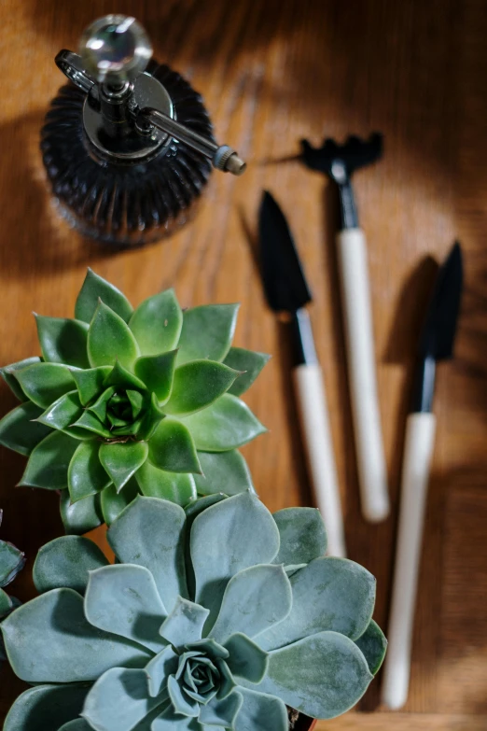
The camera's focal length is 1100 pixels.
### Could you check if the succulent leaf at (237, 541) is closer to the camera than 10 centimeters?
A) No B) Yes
A

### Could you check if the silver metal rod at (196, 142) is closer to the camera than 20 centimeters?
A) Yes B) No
B

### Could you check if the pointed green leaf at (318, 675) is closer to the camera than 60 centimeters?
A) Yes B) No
A

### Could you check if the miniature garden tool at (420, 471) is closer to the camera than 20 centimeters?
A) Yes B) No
B

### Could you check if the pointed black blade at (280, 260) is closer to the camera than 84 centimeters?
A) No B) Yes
B

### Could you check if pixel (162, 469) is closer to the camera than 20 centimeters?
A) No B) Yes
A

